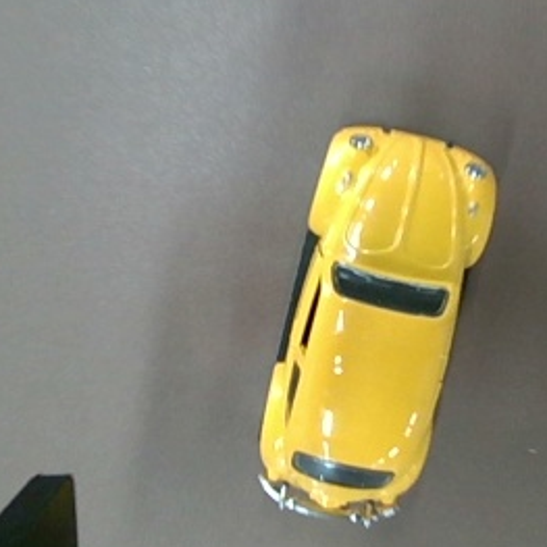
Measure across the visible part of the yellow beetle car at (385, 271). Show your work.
Actual size ~ 11.0 cm
Edge pixels: (318, 513), (424, 135)
Size in the image = sqrt((424 - 318)**2 + (513 - 135)**2) = 393 px
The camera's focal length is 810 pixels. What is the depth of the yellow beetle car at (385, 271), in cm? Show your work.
Distance from the camera = focal length * actual size / size in the image = 810 * 11.0 / 393 = 22.7 cm
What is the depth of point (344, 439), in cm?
21.0
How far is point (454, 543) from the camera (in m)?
0.247
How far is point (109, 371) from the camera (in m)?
0.237
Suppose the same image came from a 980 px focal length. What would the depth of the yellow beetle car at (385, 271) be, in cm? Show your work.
Distance from the camera = focal length * actual size / size in the image = 980 * 11.0 / 393 = 27.4 cm
